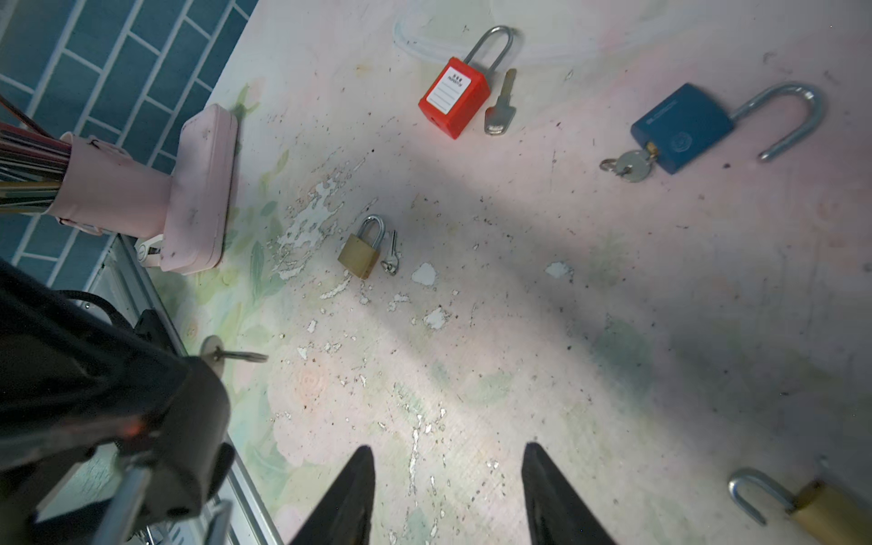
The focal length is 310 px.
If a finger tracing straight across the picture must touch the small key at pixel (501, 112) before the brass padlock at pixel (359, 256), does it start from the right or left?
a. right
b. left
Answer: a
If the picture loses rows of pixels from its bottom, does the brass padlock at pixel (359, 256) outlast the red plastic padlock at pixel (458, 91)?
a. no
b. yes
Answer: a
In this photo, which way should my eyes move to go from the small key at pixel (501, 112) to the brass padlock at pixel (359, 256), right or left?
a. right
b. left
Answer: b
